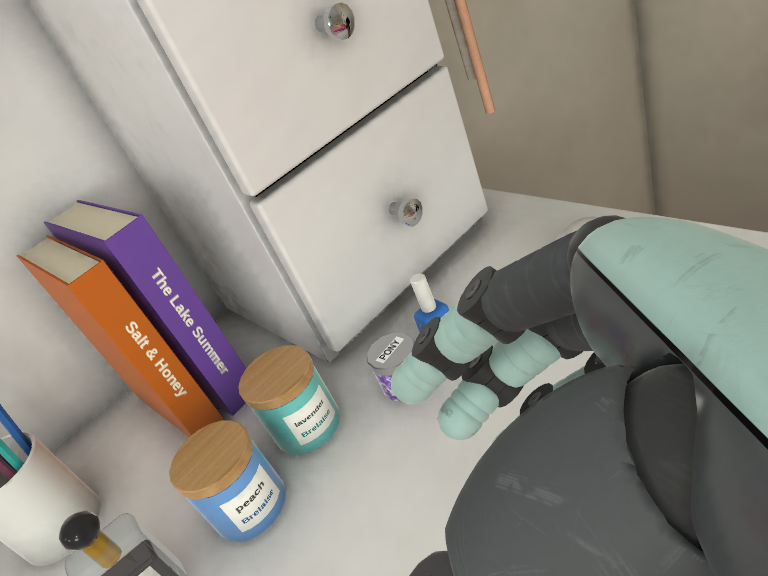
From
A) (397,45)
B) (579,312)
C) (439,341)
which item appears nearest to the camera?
(579,312)

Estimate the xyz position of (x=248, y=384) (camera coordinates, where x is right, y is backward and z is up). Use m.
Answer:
(-0.111, -0.500, -0.079)

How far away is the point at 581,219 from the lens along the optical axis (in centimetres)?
57.1

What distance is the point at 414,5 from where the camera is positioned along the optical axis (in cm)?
53.7

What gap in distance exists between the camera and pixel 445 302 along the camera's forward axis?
1.995 ft

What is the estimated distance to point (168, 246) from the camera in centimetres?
67.0

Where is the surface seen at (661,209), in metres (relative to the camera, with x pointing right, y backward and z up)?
(0.682, -1.503, 0.193)

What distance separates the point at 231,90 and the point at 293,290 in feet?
0.59

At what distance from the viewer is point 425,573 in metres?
0.10

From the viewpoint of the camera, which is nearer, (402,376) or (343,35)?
(402,376)

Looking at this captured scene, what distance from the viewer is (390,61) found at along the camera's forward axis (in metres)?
0.53

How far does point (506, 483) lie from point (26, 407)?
0.66 metres

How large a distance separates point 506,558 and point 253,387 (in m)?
0.44

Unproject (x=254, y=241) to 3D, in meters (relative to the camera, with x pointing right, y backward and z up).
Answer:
(-0.110, -0.521, 0.040)

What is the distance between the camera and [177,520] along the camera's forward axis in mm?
508

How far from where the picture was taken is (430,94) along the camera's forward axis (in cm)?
57.5

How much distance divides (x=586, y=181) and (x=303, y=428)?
0.97 m

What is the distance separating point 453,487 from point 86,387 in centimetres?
42.0

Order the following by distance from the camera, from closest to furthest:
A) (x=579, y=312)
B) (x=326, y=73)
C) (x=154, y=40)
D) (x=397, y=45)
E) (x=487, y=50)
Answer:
(x=579, y=312) → (x=154, y=40) → (x=326, y=73) → (x=397, y=45) → (x=487, y=50)

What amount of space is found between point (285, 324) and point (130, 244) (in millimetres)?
181

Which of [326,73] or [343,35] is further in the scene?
[326,73]

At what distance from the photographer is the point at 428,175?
23.58 inches
